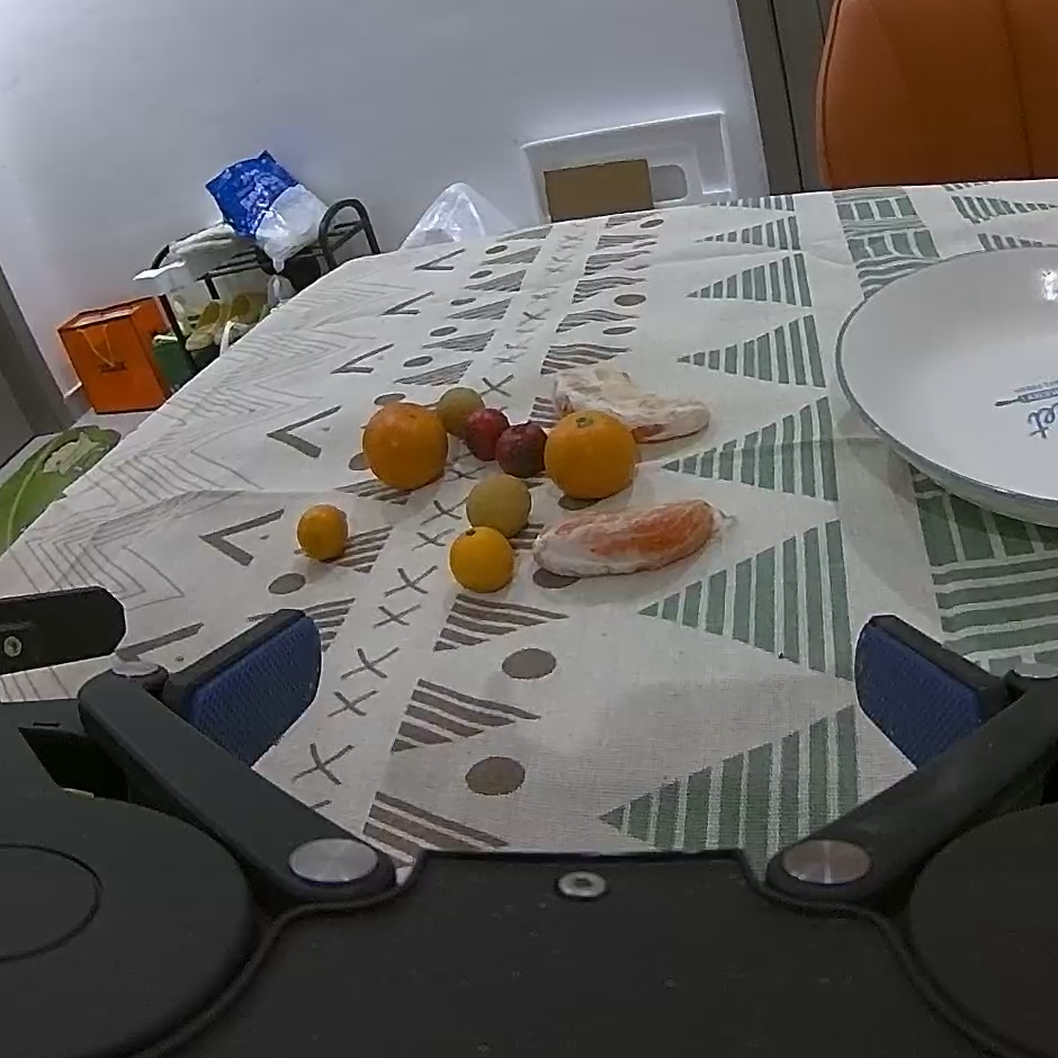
1. Roughly how far is the yellow-green fruit at column 499, row 505 from the big orange at column 404, row 439 in the actual scene?
a) 5 inches b) 3 inches
b) 3 inches
